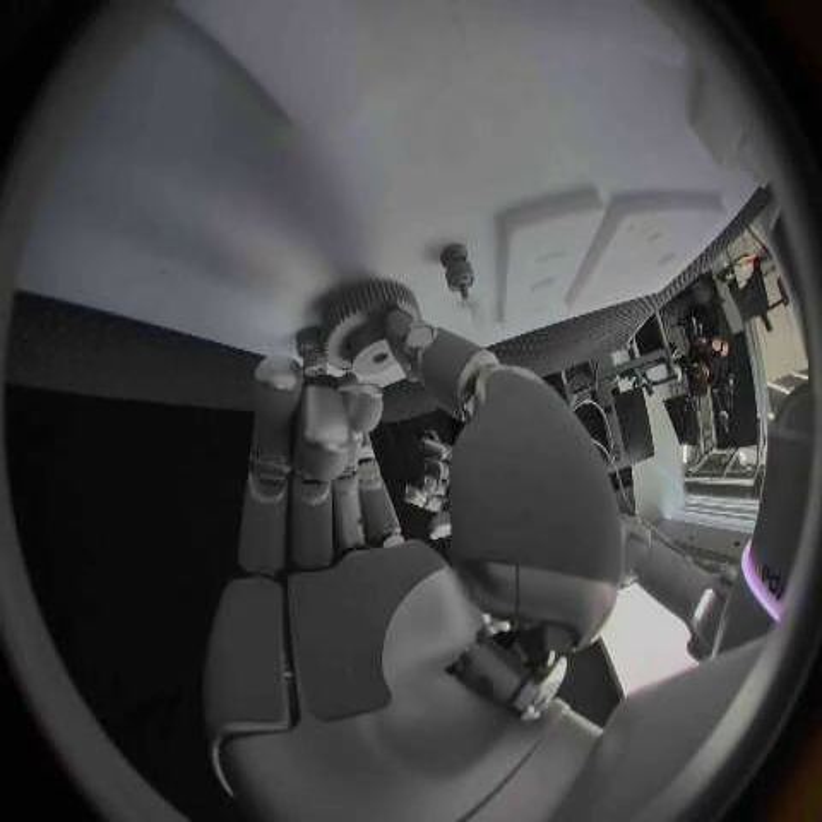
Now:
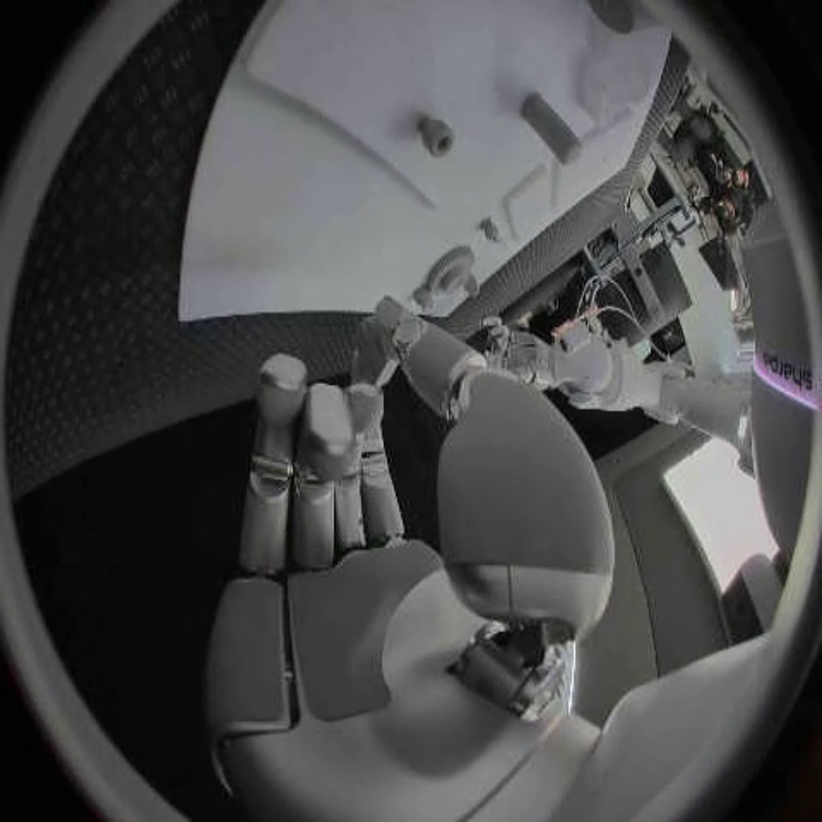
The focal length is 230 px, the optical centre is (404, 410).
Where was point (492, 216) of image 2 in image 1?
[472, 247]
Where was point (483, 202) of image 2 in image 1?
[458, 193]
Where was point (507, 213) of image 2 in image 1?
[503, 256]
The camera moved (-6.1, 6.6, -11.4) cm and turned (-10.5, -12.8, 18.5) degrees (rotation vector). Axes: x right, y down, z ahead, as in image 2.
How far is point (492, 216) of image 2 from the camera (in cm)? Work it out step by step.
In image 1: (472, 247)
Lens distortion: too large to triangulate
Depth: about 19.3 cm
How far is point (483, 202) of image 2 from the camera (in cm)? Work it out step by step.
In image 1: (458, 193)
Lens distortion: too large to triangulate
Depth: about 16.8 cm
